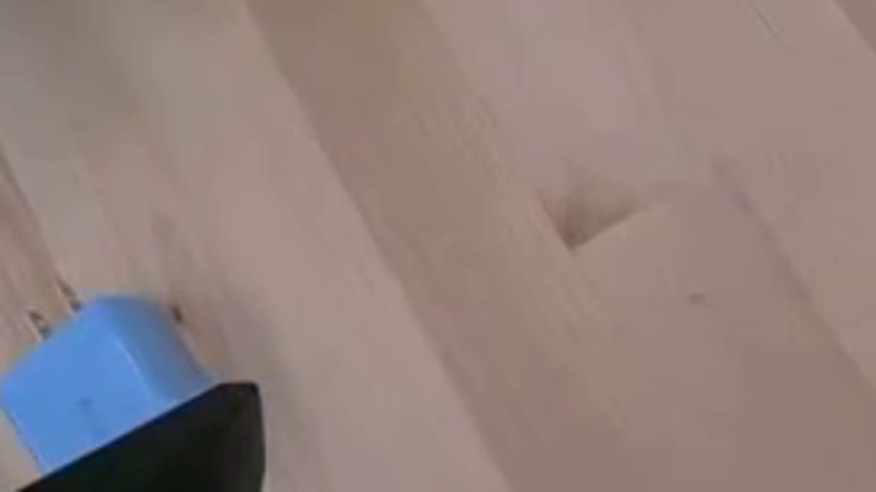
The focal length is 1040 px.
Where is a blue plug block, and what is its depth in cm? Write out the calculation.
Pixel: (107, 372)
Opposite edges: (14, 425), (173, 329)
Size in the image = √((173 - 14)² + (425 - 329)²) = 186 px
Physical size ≈ 5.0 cm
Distance = focal length × physical size / size in the image = 1040 × 5.0 / 186 = 28.0 cm
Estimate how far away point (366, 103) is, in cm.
30.3
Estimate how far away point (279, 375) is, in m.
0.302
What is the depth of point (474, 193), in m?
0.293
